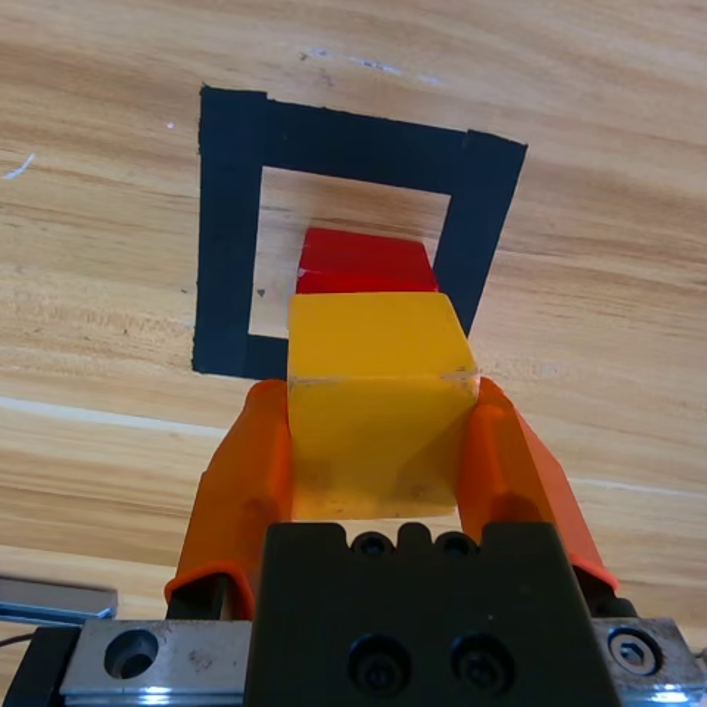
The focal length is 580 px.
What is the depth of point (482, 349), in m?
0.221
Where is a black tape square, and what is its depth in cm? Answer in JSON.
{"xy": [229, 221], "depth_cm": 19.6}
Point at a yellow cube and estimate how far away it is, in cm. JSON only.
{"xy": [377, 395], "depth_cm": 12.3}
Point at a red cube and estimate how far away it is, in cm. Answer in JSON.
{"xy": [367, 264], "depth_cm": 17.4}
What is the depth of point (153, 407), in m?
0.237
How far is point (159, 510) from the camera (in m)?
0.268
